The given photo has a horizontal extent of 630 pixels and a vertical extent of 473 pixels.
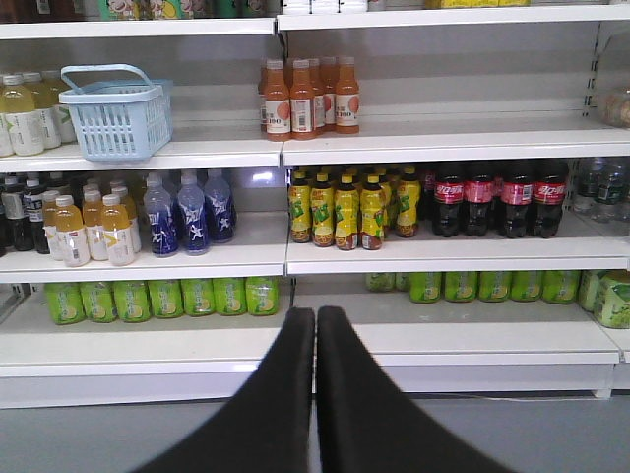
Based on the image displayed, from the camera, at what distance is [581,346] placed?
4.326 feet

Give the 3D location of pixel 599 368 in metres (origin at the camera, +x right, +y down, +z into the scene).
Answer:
(0.774, 0.392, 1.318)

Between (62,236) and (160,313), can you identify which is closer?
(62,236)

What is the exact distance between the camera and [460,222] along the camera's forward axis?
1.393 meters

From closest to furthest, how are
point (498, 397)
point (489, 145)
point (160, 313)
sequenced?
point (489, 145), point (498, 397), point (160, 313)

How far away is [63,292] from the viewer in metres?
1.439

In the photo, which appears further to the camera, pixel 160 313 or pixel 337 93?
pixel 160 313

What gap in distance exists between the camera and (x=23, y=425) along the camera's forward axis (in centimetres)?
131.5

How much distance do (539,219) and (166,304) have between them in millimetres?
1102

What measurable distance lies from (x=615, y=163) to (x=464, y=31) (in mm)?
576

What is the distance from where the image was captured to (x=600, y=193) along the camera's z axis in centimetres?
143.8

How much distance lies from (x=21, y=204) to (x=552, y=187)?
143.3cm

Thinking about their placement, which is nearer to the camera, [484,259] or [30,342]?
[484,259]

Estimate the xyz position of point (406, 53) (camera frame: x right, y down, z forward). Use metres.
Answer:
(0.271, -0.486, 1.410)

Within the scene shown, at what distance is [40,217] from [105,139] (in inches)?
15.77

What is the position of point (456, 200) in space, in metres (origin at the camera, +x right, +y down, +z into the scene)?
(0.396, -0.059, 1.340)

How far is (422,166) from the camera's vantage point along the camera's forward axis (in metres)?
1.381

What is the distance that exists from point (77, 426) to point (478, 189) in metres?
1.245

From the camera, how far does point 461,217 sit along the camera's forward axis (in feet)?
4.541

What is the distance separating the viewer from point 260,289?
1452 millimetres

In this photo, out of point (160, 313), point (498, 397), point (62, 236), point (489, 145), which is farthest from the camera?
point (160, 313)

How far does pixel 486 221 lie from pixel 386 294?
0.400 m

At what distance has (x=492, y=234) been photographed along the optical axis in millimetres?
1392
